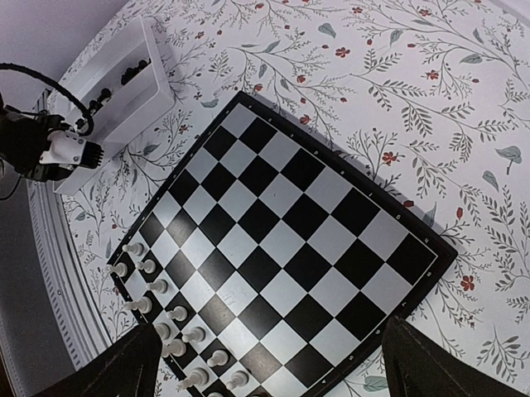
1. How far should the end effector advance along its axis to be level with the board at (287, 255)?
13.7 centimeters
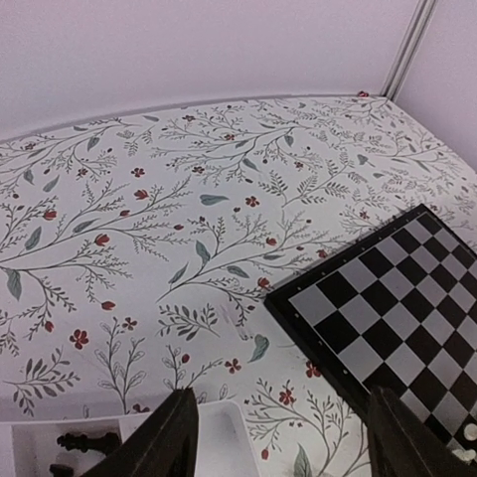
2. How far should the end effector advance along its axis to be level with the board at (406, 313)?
18.6 centimeters
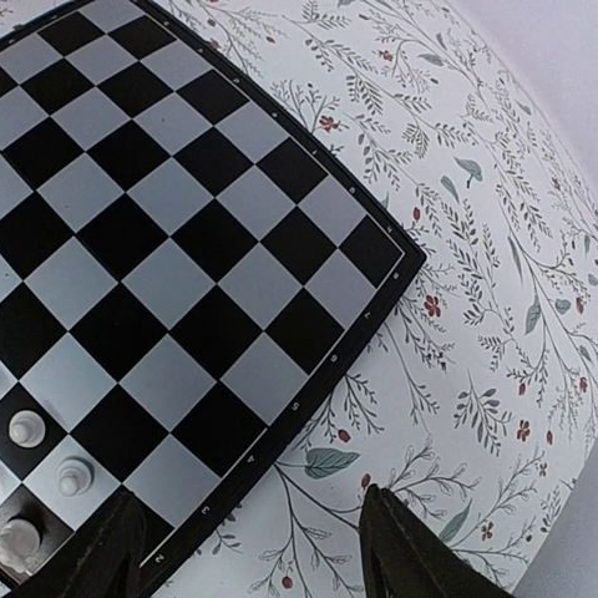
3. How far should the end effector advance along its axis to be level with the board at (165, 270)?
11.8 centimeters
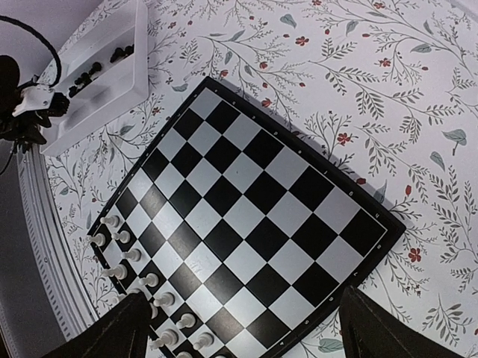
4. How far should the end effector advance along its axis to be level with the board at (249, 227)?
13.6 centimeters
